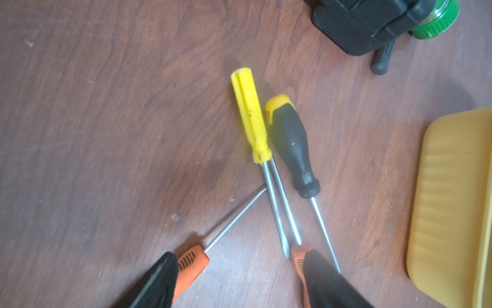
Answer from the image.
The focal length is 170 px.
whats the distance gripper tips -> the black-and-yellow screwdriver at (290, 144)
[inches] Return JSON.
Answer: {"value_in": 3.3}
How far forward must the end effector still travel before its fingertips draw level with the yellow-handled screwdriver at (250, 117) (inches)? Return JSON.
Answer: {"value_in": 2.7}
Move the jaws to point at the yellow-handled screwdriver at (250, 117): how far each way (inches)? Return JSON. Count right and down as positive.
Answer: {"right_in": 0.2, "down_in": -2.1}
